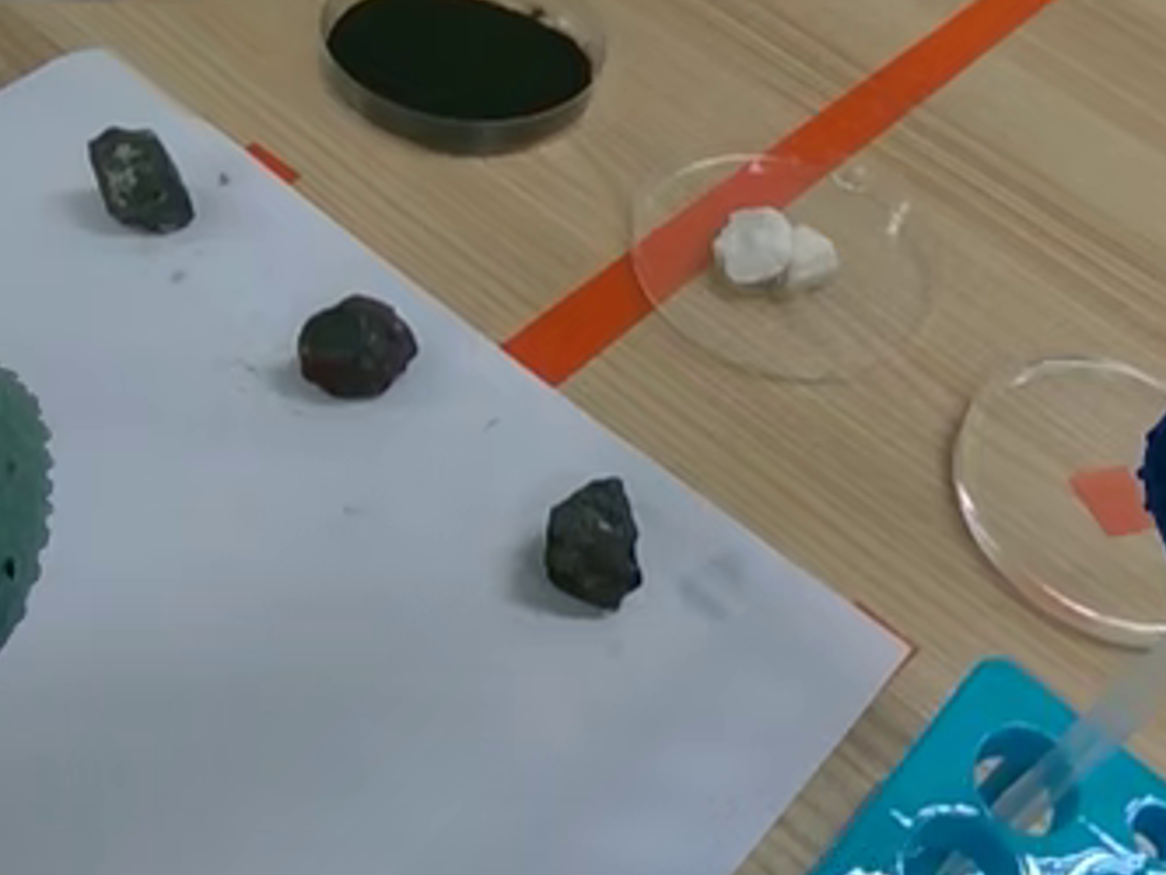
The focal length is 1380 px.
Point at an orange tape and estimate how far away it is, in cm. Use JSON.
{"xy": [586, 323], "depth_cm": 37.9}
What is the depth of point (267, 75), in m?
0.42
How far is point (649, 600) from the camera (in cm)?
32.6
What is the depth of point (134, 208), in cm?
36.0
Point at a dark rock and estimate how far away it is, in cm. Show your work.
Pixel: (593, 526)
Opposite edges: (582, 488), (598, 606)
Apparent size = sqrt((598 - 582)^2 + (606 - 488)^2) = 119 px
Actual size: about 2.8 cm
Depth = focal length * actual size / apparent size = 1380 * 2.8 / 119 = 32.5 cm
